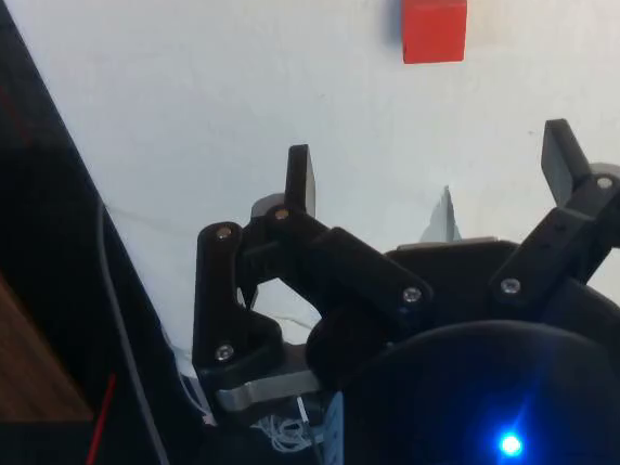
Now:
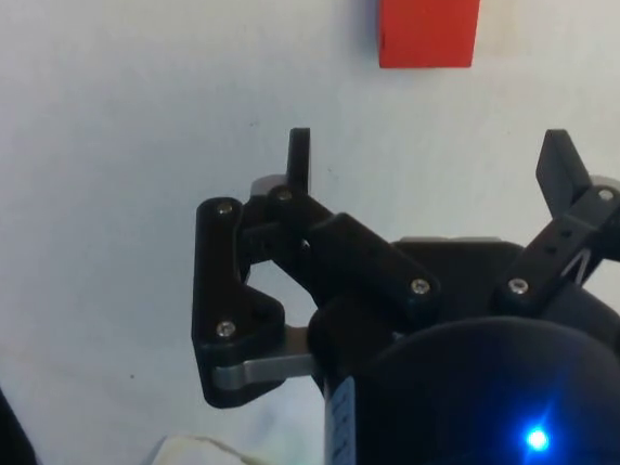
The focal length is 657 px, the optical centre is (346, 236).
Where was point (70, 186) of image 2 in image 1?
[196, 144]
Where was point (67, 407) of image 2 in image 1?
[189, 298]
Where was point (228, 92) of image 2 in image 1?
[302, 77]
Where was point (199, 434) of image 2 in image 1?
[283, 316]
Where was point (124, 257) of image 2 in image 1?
[231, 190]
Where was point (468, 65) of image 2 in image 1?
[461, 59]
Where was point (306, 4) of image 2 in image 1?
[353, 19]
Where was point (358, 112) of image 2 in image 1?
[391, 86]
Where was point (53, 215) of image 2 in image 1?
[184, 163]
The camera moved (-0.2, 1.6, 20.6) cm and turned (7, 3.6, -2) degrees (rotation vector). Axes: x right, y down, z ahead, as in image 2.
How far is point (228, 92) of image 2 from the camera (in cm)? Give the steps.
In image 1: (302, 77)
Lens distortion: small
With the camera's turn undone = (302, 77) rotated by (-7, -3.6, 2) degrees = (266, 157)
Parallax in y = 157 − 92 = 65 px
Pixels from centre = 157 − 236 = -79 px
Depth = (focal length × move down − pixels from centre × move ahead) ÷ parallax = (657 × 1.6 − (-79) × 20.6) ÷ 65 = (1051.2 − (-1627.4)) ÷ 65 = 2678.6 ÷ 65 = 41.2 cm
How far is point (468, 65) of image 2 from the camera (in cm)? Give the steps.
In image 1: (461, 59)
Lens distortion: small
With the camera's turn undone = (461, 59) rotated by (-7, -3.6, 2) degrees = (421, 147)
Parallax in y = 147 − 65 = 82 px
Pixels from centre = 147 − 236 = -89 px
Depth = (focal length × move down − pixels from centre × move ahead) ÷ parallax = (657 × 1.6 − (-89) × 20.6) ÷ 82 = (1051.2 − (-1833.4)) ÷ 82 = 2884.6 ÷ 82 = 35.2 cm
